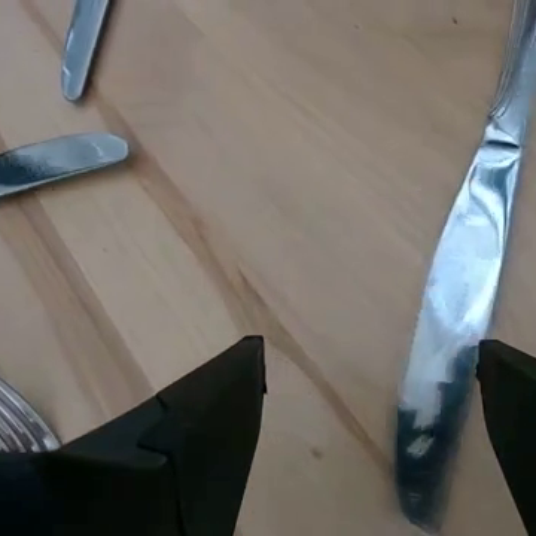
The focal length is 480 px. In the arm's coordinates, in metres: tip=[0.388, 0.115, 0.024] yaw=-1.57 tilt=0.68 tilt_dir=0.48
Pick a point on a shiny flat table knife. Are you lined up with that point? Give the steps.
Shiny flat table knife: at (460, 311)
Spot straight below the gripper: (402, 359)
Gap right in the picture ~ 0.016 m
Gap up in the picture ~ 0.012 m
Picture right, in the arm's axes = (cos(yaw), sin(yaw)) = (cos(-1.57), sin(-1.57)) = (0.001, -1.000)
Picture up, in the arm's axes = (-sin(yaw), cos(yaw)) = (1.000, 0.001)
Move = gap right * picture right + gap up * picture up = 0.016 * (0.001, -1.000) + 0.012 * (1.000, 0.001) = (0.012, -0.016) m
New position = tip + move = (0.388, 0.115) + (0.012, -0.016) = (0.400, 0.099) m
Length of the move = sqrt(0.012**2 + (-0.016)**2) = 0.02000 m
Lined up (within 0.02 m)? 0.02000 >= 0.02, so no
